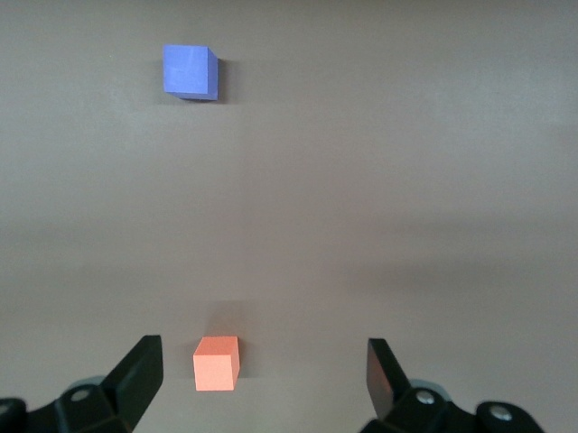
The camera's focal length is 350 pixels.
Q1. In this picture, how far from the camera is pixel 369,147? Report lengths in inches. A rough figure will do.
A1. Approximately 21 inches

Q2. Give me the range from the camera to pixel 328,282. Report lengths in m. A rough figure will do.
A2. Approximately 0.58 metres

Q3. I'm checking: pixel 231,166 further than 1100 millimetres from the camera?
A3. No

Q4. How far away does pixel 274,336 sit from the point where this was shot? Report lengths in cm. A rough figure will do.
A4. Approximately 60 centimetres

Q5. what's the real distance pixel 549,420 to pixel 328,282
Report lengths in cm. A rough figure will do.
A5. Approximately 48 centimetres

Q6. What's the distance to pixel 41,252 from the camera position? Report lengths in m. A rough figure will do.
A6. Approximately 0.58 metres

